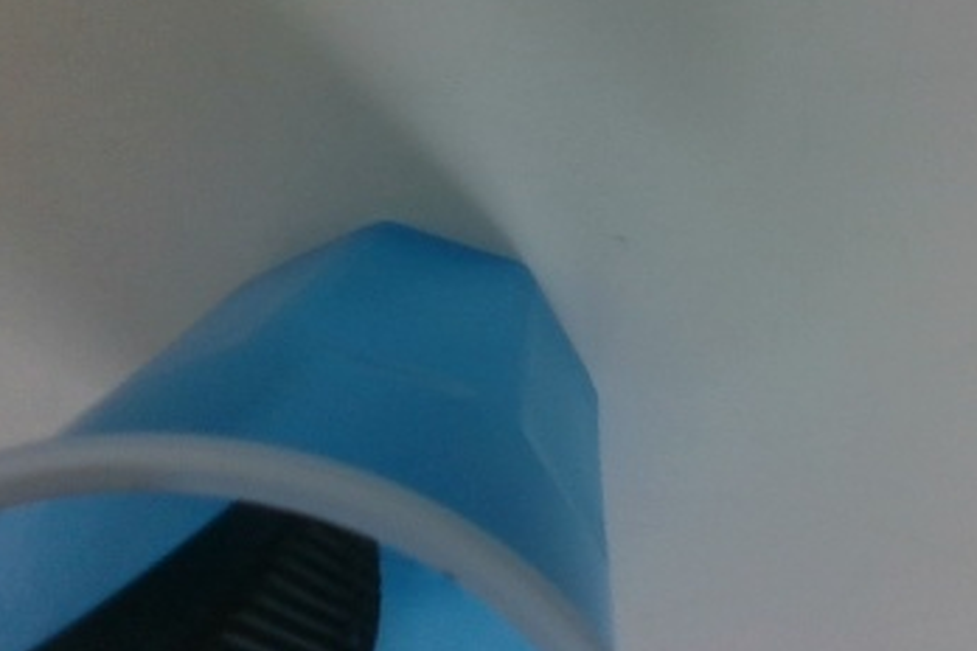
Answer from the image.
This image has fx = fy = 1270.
How far must the end effector move forward until its tips are level with the cup at 374,422 (cm)?
2.1cm
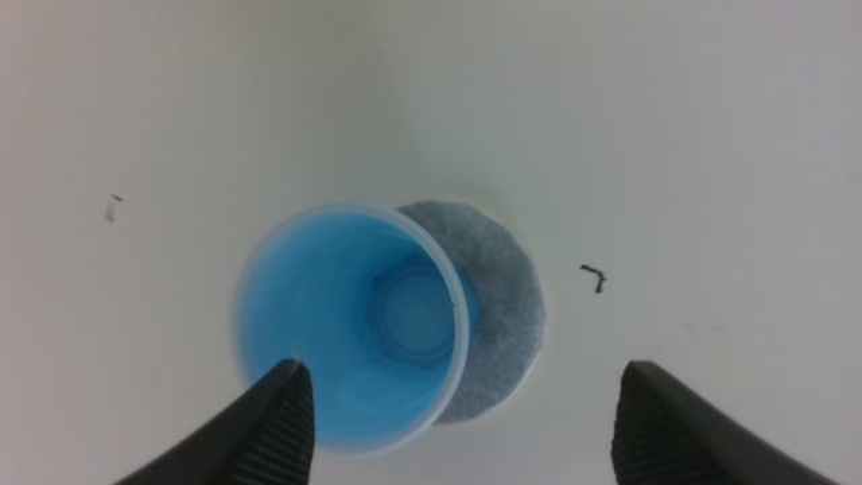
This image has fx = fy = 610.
How far must the end effector move forward until its tips are level with the empty cup (cm)?
12.2cm
